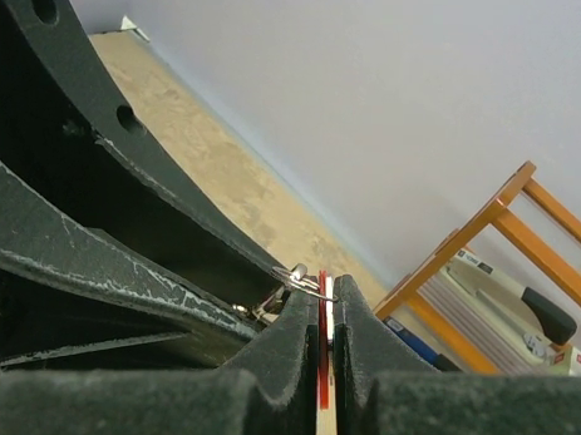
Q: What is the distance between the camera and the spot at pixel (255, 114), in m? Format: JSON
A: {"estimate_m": 0.79}
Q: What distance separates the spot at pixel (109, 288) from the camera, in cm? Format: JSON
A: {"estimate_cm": 11}
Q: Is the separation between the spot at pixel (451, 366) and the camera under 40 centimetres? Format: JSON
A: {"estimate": false}
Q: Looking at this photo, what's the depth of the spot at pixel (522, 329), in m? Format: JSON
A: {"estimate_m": 0.51}
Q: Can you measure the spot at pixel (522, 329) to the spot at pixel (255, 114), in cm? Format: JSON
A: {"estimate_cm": 50}
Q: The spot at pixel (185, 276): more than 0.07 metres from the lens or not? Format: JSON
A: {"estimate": true}
